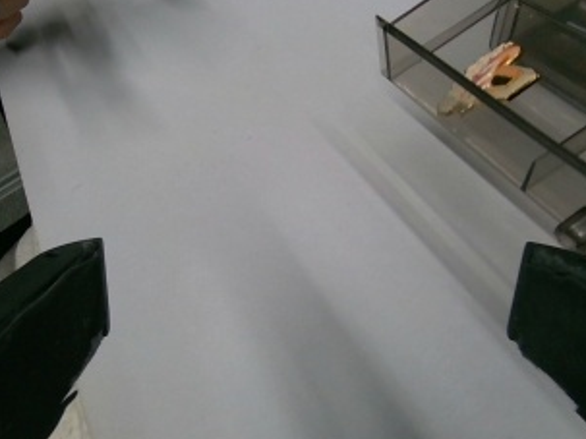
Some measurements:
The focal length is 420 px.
How far apart, point to point, are the spot at (360,397) and the spot at (372,31) (millimeters)? A rough figure will do.
Answer:
The distance is about 203 mm.
depth of the spot at (22,335)
[millimeters] A rough figure will do.
Answer:
Approximately 59 mm.
Quick one: depth of the spot at (263,51) (millimeters)? A rough figure will do.
Answer:
267 mm or so.
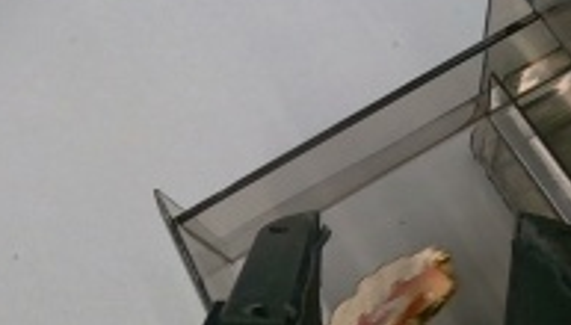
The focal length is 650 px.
How far apart, point to point, are the spot at (181,4) and the spot at (102,296) (millimeters)? A rough figure will do.
Answer:
The distance is about 98 mm.
depth of the spot at (102,296)
[millimeters] A rough figure will do.
Answer:
Approximately 180 mm.
Quick one: depth of the spot at (421,10) (millimeters)? A rough figure will do.
Answer:
198 mm or so.
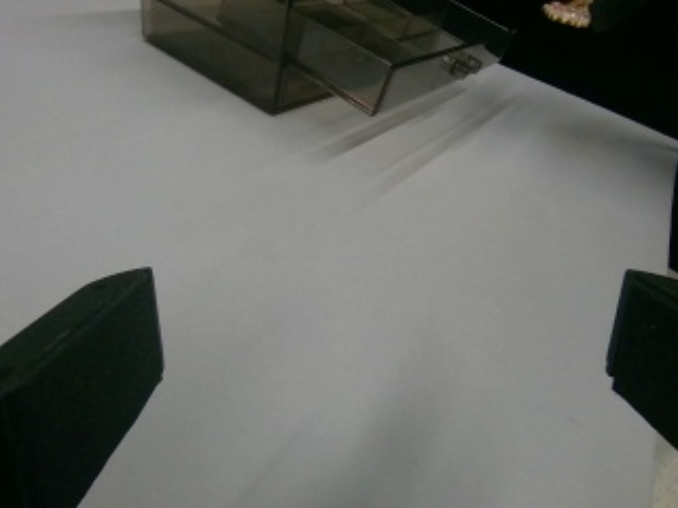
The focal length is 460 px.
How far apart, point to point, are the spot at (284,396) and the spot at (585,178) (millimeters)? A rough figure will do.
Answer:
The distance is about 308 mm.
depth of the spot at (486,49)
[millimeters] A rough figure will do.
Answer:
Approximately 361 mm.
Quick one: depth of the spot at (596,257) (millimeters)? A rough figure will do.
Answer:
276 mm or so.
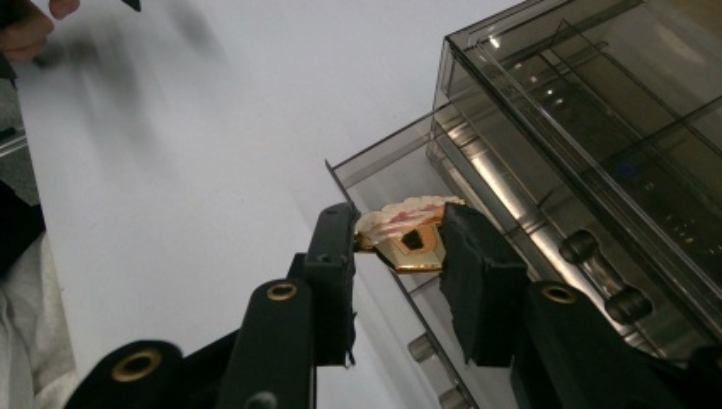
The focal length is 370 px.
How far apart, point to point, are the spot at (378,389) and the spot at (588,239) (millimeters)? A rough figure will do.
Answer:
The distance is about 134 mm.
depth of the spot at (213,23)
[millimeters] A rough figure will do.
Answer:
Approximately 340 mm.
Quick one: depth of the spot at (186,293) (millimeters)? A rough figure will do.
Answer:
238 mm or so.
